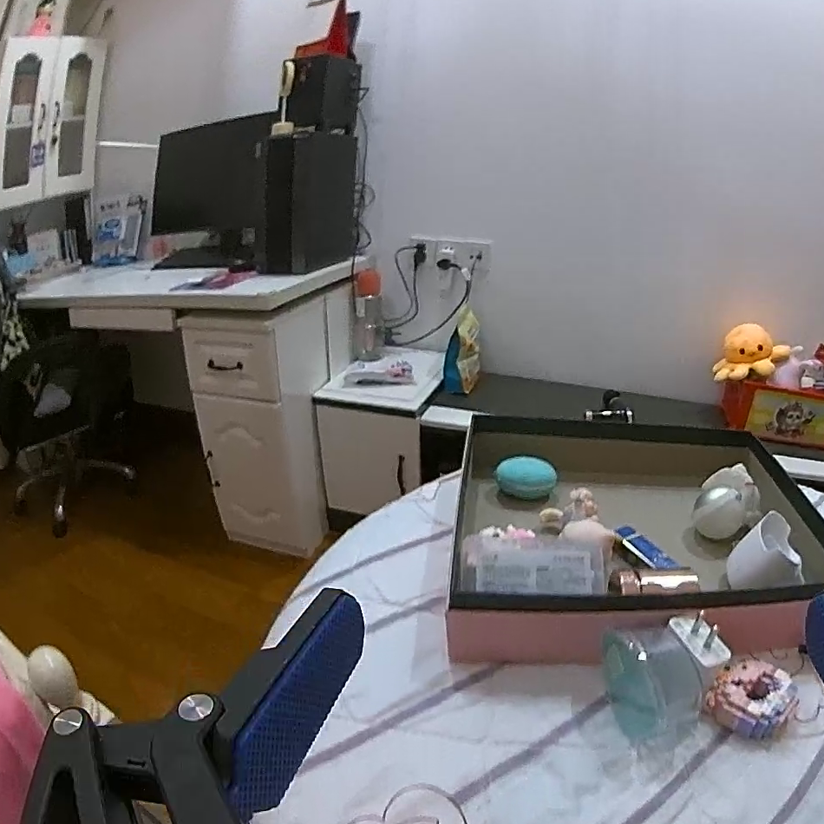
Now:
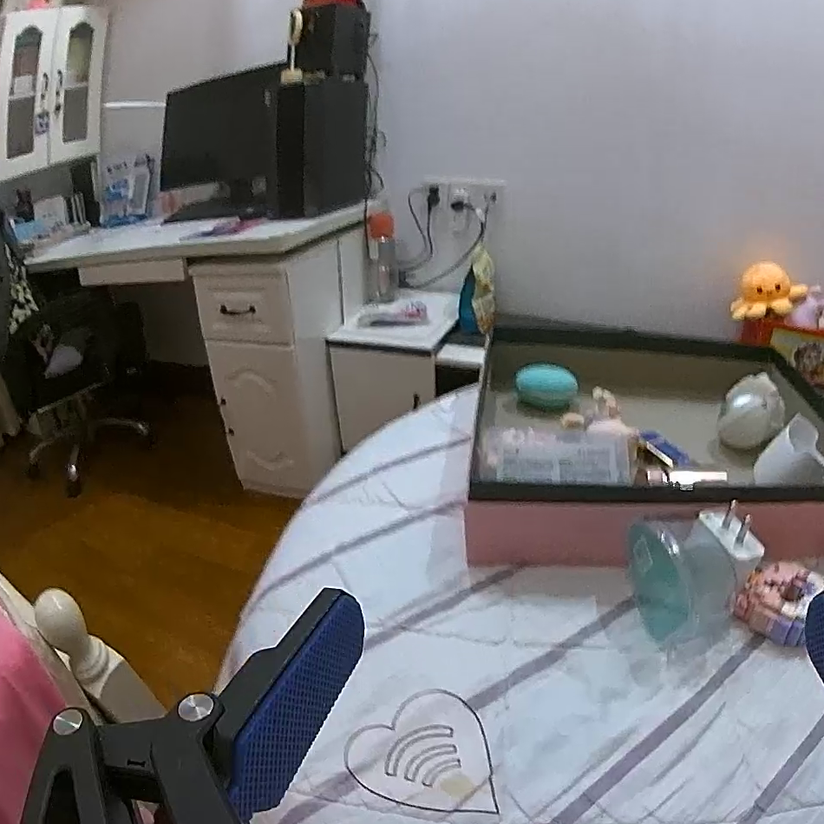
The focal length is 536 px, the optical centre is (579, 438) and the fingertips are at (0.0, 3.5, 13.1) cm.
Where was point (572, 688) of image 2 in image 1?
[548, 783]
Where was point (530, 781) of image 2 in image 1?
out of view
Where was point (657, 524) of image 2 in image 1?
[628, 633]
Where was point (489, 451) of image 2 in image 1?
[469, 552]
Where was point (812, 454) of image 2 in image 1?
[783, 550]
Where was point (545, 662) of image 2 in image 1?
[522, 759]
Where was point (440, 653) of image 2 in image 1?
[425, 750]
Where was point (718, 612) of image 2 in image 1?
[686, 713]
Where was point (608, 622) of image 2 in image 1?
[582, 720]
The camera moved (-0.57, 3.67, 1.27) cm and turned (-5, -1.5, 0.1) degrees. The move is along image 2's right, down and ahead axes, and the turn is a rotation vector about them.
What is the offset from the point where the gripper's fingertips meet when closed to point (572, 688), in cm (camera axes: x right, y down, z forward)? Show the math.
Same point in image 1: (548, 783)
Lens distortion: too large to triangulate
Estimated depth ≈ 23.1 cm
Right of the camera ≈ -0.3 cm
Down from the camera ≈ 11.7 cm
Offset = (right, down, depth) − fingertips = (-0.3, 11.7, 23.1) − (0.0, 3.5, 13.1) = (-0.3, 8.2, 10.0) cm
Between the fingers? no
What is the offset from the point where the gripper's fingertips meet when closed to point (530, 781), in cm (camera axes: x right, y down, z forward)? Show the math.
Same point in image 1: out of view, so can't triangulate
Estimated depth ≈ 18.7 cm
Right of the camera ≈ -2.0 cm
Down from the camera ≈ 14.1 cm
Offset = (right, down, depth) − fingertips = (-2.0, 14.1, 18.7) − (0.0, 3.5, 13.1) = (-2.0, 10.6, 5.6) cm
Between the fingers? no
